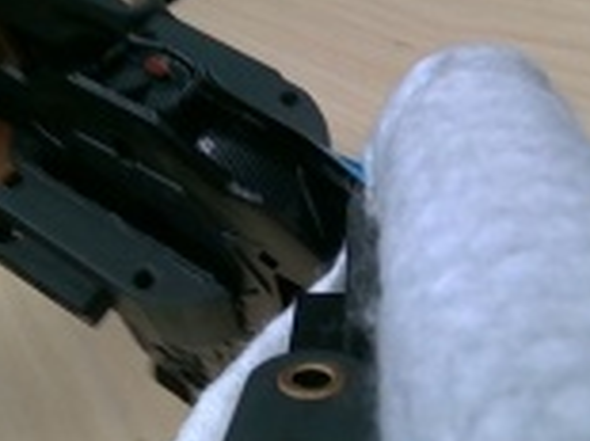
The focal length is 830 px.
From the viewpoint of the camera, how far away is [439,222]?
8.8 centimetres

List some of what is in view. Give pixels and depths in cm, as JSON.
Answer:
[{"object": "wipe", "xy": [557, 344], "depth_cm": 6.9}]

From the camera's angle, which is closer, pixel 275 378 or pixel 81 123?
pixel 275 378

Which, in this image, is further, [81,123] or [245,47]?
[245,47]

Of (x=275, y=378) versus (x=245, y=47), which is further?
(x=245, y=47)

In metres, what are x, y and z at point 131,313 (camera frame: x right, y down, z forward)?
(-0.025, 0.014, 0.132)

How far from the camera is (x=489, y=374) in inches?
2.67

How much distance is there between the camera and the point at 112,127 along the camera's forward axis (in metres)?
0.148

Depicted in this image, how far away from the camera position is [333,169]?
0.137 m

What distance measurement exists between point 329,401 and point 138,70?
3.51 inches

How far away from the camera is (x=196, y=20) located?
1.656 ft

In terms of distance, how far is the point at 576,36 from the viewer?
32.0 cm

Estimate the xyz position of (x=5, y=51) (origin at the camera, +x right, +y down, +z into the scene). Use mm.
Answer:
(-63, -37, 184)

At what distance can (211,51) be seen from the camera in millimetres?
141

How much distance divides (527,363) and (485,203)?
0.080 feet

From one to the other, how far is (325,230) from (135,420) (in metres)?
0.160

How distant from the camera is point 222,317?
0.130m

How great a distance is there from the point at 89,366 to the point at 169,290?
0.194 metres
